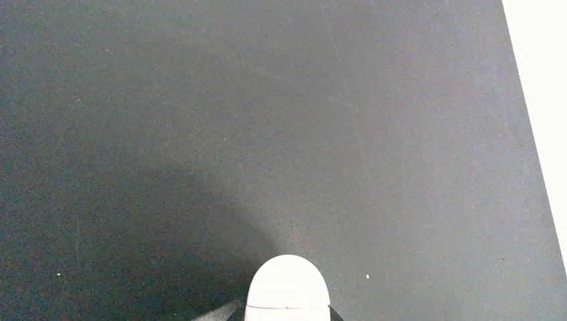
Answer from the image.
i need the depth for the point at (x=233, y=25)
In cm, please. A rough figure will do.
13 cm
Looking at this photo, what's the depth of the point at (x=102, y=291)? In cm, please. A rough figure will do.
9 cm
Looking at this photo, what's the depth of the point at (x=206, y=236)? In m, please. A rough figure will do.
0.11 m
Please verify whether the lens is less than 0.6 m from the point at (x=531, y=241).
yep
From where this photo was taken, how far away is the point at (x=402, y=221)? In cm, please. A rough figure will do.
20 cm
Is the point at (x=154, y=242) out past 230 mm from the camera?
nope
